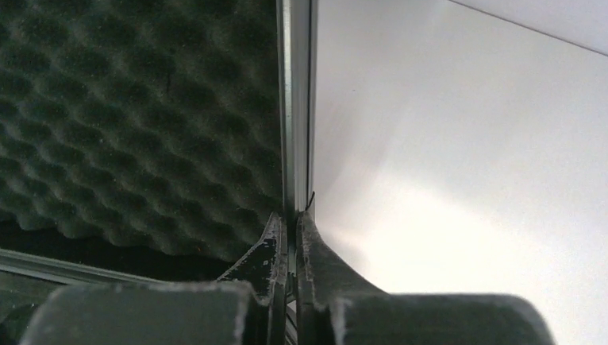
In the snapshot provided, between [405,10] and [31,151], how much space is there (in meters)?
0.246

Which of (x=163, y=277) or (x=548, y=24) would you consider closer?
(x=163, y=277)

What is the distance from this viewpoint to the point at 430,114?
22.3cm

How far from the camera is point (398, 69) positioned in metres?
0.231

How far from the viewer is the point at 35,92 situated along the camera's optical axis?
166 millimetres

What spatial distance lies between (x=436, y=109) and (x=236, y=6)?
0.146 meters

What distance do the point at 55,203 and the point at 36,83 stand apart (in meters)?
0.068

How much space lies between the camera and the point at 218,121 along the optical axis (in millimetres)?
151

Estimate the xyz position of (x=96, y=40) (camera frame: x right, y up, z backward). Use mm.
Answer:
(-91, 58, -148)

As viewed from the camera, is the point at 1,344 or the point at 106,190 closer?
the point at 106,190

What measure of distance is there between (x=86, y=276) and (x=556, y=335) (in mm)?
263

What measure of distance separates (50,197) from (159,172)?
3.08 inches

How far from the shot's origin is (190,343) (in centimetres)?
2.9

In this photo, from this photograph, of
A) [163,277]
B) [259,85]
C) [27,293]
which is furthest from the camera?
[27,293]

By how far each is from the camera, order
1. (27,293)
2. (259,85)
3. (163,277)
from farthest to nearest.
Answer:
1. (27,293)
2. (163,277)
3. (259,85)

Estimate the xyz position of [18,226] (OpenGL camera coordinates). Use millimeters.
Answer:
(-176, -33, -204)

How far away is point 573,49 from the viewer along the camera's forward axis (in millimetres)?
214

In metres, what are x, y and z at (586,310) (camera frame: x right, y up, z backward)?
(0.158, -0.077, -0.191)

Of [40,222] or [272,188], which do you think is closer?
[272,188]

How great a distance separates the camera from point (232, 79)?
0.141 m

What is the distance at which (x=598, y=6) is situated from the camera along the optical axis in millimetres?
193

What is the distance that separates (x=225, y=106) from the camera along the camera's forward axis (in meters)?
0.148

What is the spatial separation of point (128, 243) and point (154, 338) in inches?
7.21
